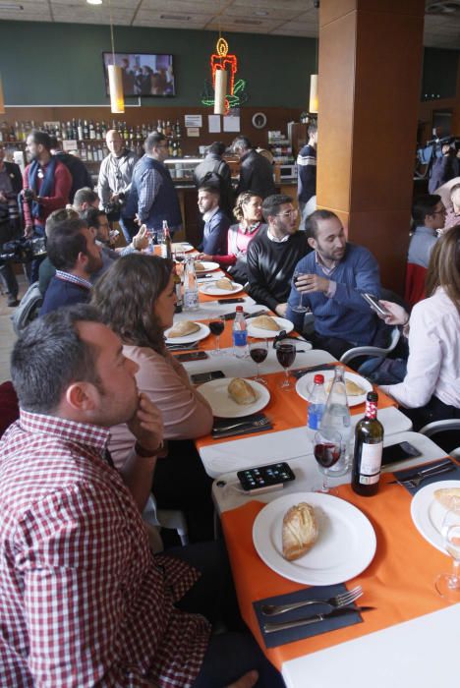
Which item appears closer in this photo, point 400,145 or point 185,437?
point 185,437

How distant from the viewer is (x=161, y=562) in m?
1.43

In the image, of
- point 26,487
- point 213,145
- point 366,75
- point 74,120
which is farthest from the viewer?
point 74,120

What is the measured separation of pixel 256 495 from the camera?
1.34m

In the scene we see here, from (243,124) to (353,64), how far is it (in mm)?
5887

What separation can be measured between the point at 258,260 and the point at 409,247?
129 cm

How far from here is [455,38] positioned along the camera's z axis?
9344 millimetres

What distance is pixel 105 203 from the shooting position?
20.2 ft

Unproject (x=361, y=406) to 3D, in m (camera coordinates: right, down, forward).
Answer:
(0.47, 0.22, 1.77)

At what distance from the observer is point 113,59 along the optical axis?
26.5 ft

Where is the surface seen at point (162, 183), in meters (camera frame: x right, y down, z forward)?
(-0.73, -1.73, 5.31)

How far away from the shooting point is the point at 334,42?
3762mm

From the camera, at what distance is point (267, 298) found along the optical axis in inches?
138

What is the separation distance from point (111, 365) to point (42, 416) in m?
0.18

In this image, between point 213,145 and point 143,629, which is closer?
point 143,629

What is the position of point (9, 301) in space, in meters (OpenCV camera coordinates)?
(-2.56, -0.50, 5.71)

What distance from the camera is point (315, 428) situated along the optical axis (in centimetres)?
164

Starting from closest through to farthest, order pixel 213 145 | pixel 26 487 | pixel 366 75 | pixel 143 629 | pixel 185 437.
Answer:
1. pixel 26 487
2. pixel 143 629
3. pixel 185 437
4. pixel 366 75
5. pixel 213 145

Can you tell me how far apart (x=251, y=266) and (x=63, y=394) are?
2757 millimetres

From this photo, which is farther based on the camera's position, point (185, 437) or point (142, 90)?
point (142, 90)

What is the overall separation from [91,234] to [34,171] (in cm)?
283

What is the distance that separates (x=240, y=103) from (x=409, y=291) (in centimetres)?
683

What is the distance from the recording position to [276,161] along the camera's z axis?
8.66 metres
